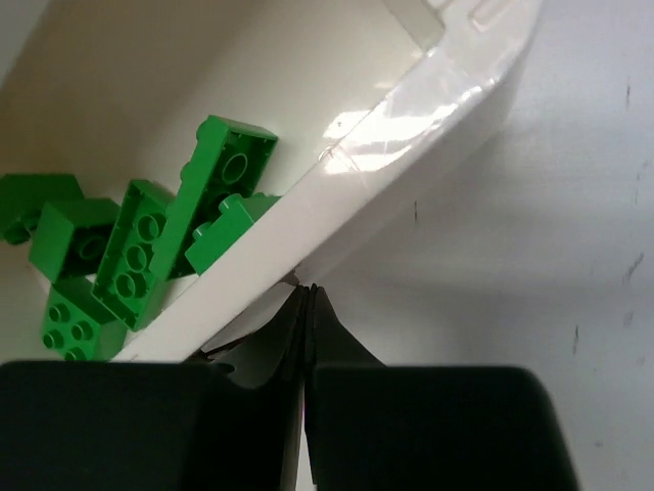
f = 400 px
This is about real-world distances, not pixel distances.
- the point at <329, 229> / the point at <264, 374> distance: 4 centimeters
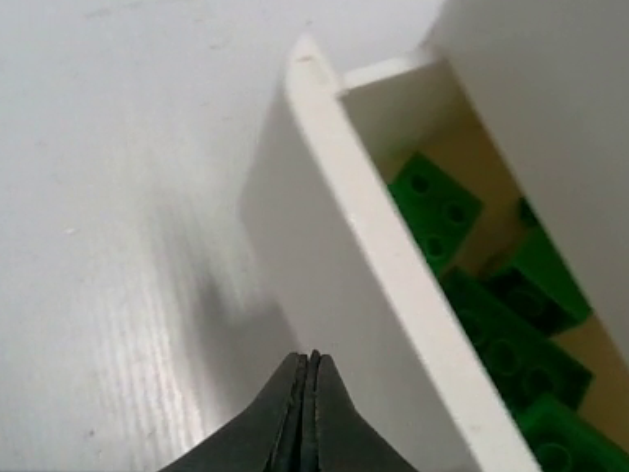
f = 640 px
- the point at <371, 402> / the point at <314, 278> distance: 4 centimeters
